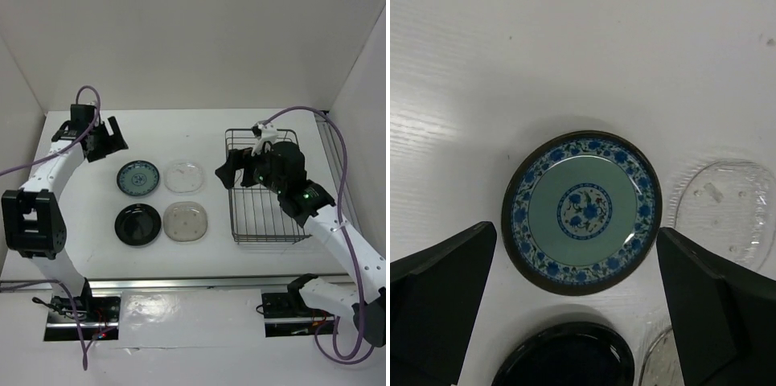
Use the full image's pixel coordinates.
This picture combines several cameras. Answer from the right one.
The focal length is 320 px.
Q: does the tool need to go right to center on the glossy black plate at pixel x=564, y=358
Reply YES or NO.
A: NO.
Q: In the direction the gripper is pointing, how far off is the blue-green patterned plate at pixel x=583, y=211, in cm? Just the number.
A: 9.2
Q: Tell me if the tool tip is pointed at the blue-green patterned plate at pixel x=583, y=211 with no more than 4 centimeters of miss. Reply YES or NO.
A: NO.
